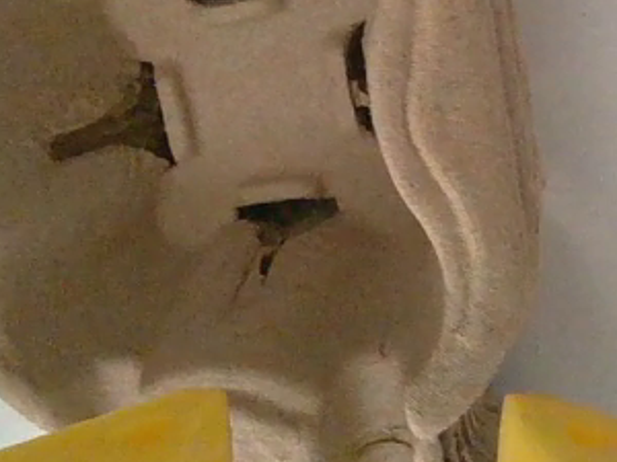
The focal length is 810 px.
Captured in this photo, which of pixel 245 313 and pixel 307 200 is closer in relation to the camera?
pixel 245 313

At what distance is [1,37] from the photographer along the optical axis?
14.4cm

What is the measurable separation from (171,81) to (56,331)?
0.052 metres

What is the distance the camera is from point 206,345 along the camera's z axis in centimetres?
13.6

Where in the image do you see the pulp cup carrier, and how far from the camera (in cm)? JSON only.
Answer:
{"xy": [214, 120], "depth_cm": 16.0}

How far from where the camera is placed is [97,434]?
0.082 m

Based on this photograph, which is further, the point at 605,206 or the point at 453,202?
the point at 605,206

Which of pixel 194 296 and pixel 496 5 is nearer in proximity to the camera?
pixel 496 5

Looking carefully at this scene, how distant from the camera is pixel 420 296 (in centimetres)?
12.6

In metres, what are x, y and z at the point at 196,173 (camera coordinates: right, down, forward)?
(-0.022, -0.012, 0.165)

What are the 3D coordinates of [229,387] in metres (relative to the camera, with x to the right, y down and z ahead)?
(-0.012, 0.024, 0.131)

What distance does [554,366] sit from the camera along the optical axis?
19.1 cm

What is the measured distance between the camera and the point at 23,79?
149mm

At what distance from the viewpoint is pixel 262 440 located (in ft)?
0.429

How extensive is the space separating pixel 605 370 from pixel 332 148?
3.43 inches

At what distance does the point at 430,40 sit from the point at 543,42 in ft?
0.240

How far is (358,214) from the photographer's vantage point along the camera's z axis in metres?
0.154

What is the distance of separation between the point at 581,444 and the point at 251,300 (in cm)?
7.4
